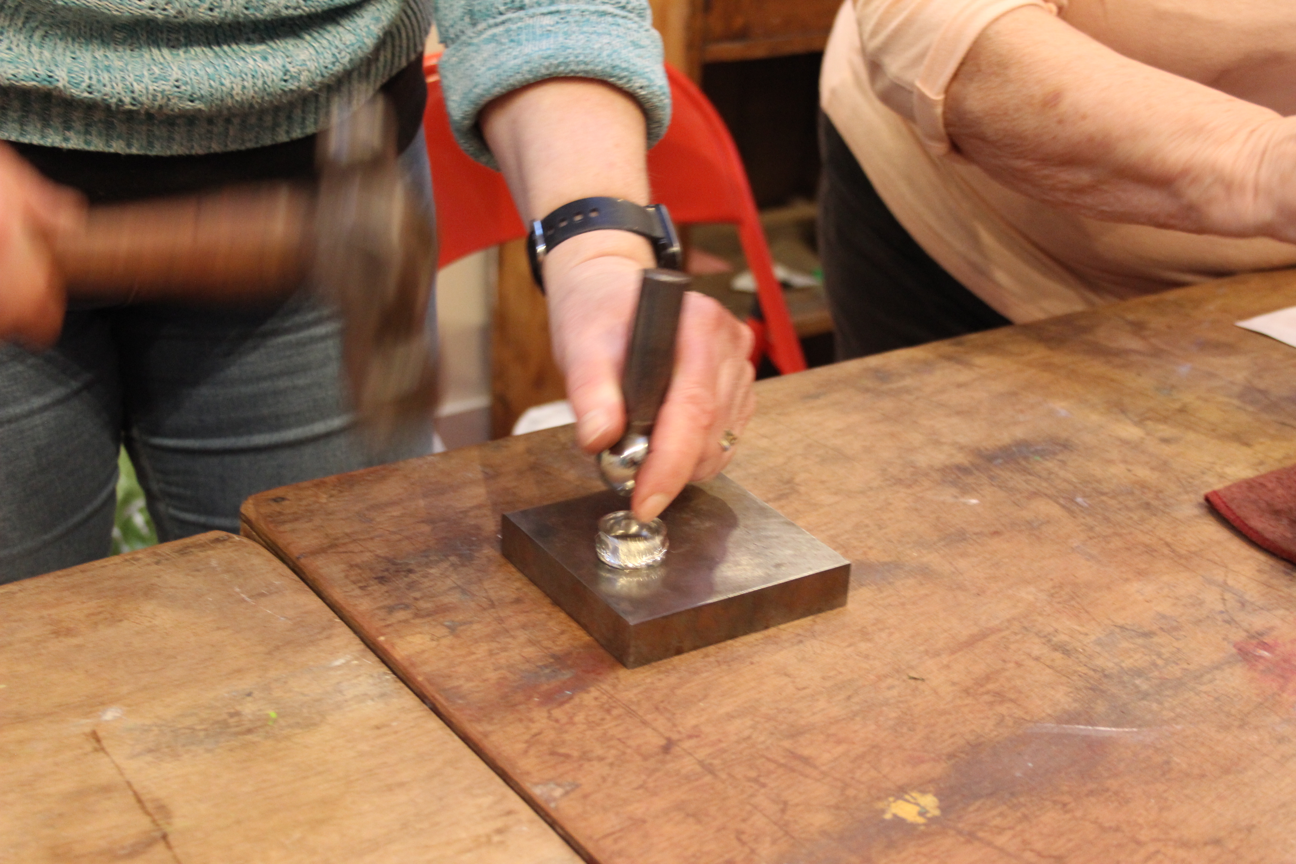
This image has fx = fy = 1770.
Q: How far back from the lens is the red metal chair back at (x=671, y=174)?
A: Close to 116.8 centimetres.
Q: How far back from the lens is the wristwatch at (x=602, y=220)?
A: Close to 71.1 centimetres.
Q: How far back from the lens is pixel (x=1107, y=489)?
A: Close to 76.8 centimetres.
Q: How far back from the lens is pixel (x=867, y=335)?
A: Close to 114.7 centimetres.
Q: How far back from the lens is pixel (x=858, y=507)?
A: Close to 74.5 centimetres.
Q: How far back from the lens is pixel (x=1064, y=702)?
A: Close to 63.2 centimetres.
